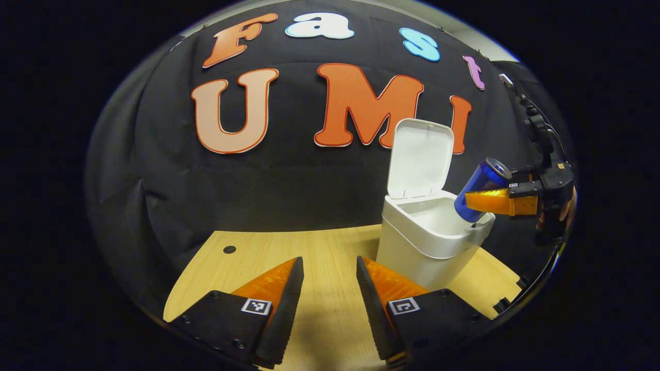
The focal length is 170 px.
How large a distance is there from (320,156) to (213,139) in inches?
13.77

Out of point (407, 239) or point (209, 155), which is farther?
point (209, 155)

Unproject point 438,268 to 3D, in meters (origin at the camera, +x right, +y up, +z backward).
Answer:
(0.176, -0.146, -0.195)

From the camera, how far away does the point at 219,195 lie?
48.0 cm

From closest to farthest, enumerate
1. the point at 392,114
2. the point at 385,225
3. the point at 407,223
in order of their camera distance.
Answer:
the point at 407,223 → the point at 385,225 → the point at 392,114

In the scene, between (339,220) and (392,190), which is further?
(339,220)

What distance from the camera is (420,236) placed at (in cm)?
21.4

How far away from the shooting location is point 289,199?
1.756 ft

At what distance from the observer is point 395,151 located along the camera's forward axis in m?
0.319

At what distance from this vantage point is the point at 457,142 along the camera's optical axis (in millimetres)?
543

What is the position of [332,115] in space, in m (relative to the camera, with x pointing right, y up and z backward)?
(0.010, 0.244, -0.439)

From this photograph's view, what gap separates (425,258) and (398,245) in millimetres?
81

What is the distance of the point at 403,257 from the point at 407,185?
189mm

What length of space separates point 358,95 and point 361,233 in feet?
1.818

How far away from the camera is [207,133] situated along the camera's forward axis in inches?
15.00

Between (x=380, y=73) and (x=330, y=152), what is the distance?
1.159 ft

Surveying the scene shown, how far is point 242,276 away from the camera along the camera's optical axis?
36.3 centimetres

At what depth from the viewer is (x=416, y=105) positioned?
45.6 centimetres

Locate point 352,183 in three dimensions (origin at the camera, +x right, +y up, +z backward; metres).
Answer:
(0.077, 0.023, -0.549)

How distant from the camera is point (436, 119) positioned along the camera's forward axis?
48.8 cm

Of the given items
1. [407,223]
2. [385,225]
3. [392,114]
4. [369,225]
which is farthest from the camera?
[369,225]

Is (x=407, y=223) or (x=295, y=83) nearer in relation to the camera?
(x=407, y=223)

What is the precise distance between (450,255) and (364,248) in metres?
0.380
